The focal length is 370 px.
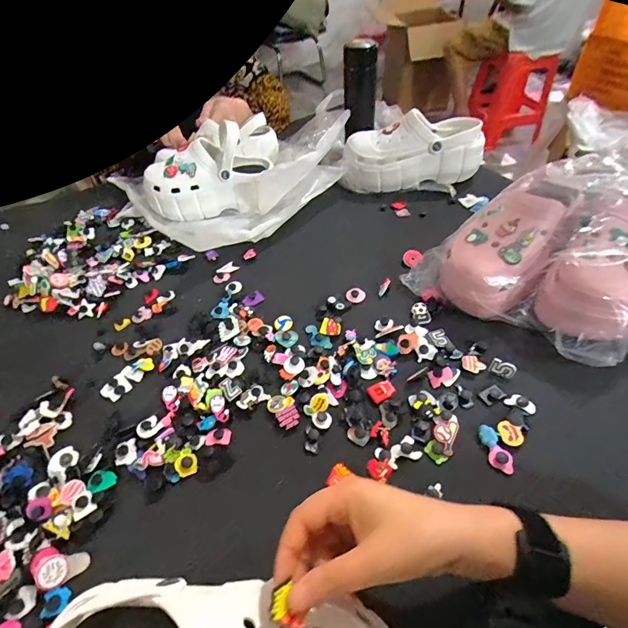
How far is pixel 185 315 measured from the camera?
0.531 metres

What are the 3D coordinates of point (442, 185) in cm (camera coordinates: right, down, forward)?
(23.3, -23.3, 67.1)

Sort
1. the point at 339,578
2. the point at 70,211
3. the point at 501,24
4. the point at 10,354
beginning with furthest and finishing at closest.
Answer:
the point at 501,24, the point at 70,211, the point at 10,354, the point at 339,578

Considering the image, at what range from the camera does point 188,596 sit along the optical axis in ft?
0.828

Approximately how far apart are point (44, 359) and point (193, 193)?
34.4 centimetres

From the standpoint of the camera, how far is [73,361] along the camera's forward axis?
498 millimetres

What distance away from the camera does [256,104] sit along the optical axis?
80.2 centimetres

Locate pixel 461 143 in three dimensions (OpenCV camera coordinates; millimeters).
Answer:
(257, -296, 644)

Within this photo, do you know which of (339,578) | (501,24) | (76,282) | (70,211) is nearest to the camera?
(339,578)

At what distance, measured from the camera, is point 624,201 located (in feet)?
1.304

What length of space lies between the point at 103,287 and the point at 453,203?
60.0cm

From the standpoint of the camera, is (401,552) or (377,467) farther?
(377,467)

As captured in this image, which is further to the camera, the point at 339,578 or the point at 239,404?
the point at 239,404

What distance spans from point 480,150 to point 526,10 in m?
1.964

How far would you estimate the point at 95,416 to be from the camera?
439mm

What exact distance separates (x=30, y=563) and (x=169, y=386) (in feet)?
0.635

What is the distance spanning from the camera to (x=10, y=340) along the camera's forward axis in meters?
0.533

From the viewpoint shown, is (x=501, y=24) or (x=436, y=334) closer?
(x=436, y=334)

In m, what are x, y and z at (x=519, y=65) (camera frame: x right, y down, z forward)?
(1.255, -1.513, 2.260)

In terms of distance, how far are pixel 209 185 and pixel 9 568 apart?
55.8cm

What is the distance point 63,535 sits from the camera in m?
0.347

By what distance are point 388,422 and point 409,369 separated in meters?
0.077

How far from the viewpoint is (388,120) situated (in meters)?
0.855
